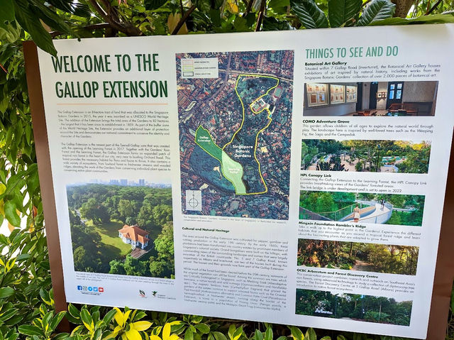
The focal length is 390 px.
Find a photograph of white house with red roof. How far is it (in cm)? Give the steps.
Position in the image: (123, 227)
Edge pixels: (67, 201), (174, 251)
Size in the image = sqrt((174 - 67)^2 + (251 - 201)^2) = 118 px
Actual size: about 36.2 cm
Distance from the camera = focal length * actual size / size in the image = 390 * 36.2 / 118 = 119.6 cm
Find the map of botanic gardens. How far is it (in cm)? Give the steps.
Position in the image: (235, 133)
Edge pixels: (235, 52), (237, 216)
Size in the image = sqrt((237 - 235)^2 + (216 - 52)^2) = 164 px
Actual size: about 46.2 cm
Distance from the camera = focal length * actual size / size in the image = 390 * 46.2 / 164 = 109.9 cm
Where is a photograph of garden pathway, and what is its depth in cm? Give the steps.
Position in the image: (364, 206)
Edge pixels: (299, 204), (423, 210)
Size in the image = sqrt((423 - 299)^2 + (210 - 204)^2) = 124 px
Actual size: about 34.1 cm
Distance from the camera = focal length * actual size / size in the image = 390 * 34.1 / 124 = 107.2 cm
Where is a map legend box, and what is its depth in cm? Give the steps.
Position in the image: (200, 68)
Edge pixels: (181, 68), (218, 67)
Size in the image = sqrt((218 - 181)^2 + (68 - 67)^2) = 37 px
Actual size: about 10.0 cm
Distance from the camera = focal length * actual size / size in the image = 390 * 10.0 / 37 = 105.4 cm
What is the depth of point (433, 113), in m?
1.01
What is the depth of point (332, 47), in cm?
102.7
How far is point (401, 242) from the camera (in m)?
1.10
